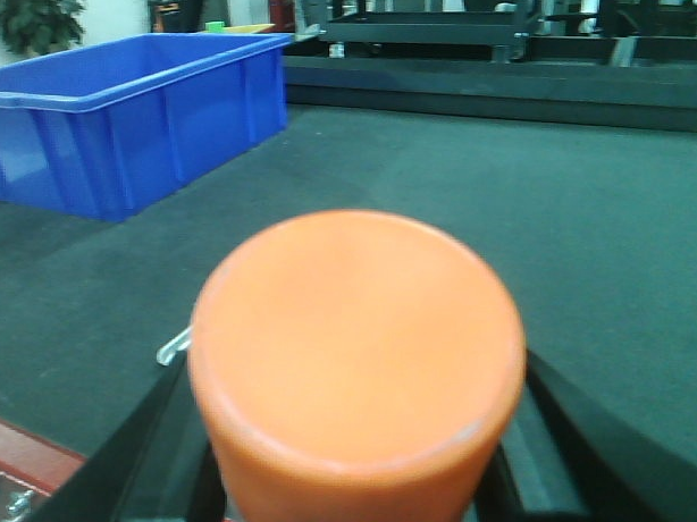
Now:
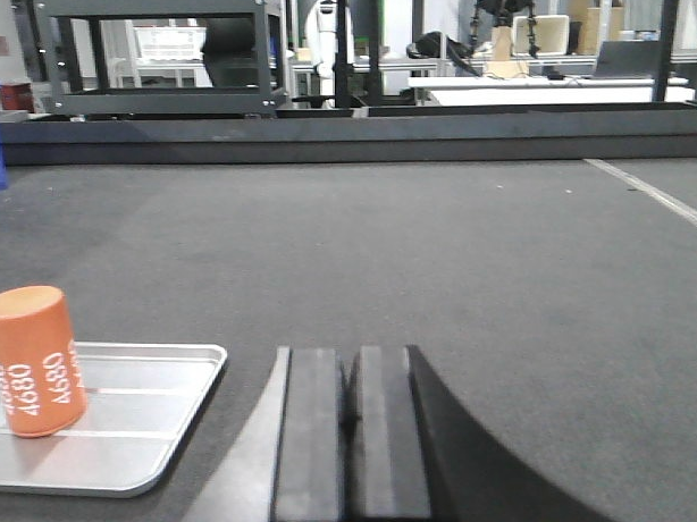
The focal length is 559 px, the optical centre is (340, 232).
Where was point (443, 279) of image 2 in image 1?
[681, 298]
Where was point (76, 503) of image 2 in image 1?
hidden
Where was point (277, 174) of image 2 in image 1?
[520, 135]
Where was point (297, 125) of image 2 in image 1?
[550, 84]
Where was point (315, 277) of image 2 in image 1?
[544, 270]
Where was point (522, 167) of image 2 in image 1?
out of view
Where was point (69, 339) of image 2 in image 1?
hidden
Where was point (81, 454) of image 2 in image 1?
hidden
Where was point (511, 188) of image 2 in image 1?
out of view
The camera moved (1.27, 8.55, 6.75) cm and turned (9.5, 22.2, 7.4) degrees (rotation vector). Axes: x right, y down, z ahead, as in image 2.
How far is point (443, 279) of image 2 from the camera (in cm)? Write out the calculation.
Match in image 1: (681, 298)
Lens distortion: small
Corrected for the turn = (681, 298) rotated by (-9.5, -22.2, -7.4) degrees = (446, 352)
Parallax in y = 352 - 279 = 73 px
Pixels from centre = 352 - 232 = 120 px
Depth = (focal length · move down - pixels from centre · move ahead) / parallax = (559 · 8.55 - 120 · 6.75) / 73 = (4779.45 - 810) / 73 = 3969.45 / 73 = 54.4 cm
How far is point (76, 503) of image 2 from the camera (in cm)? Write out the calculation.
Match in image 1: hidden, so can't triangulate
Depth ≈ 29.9 cm
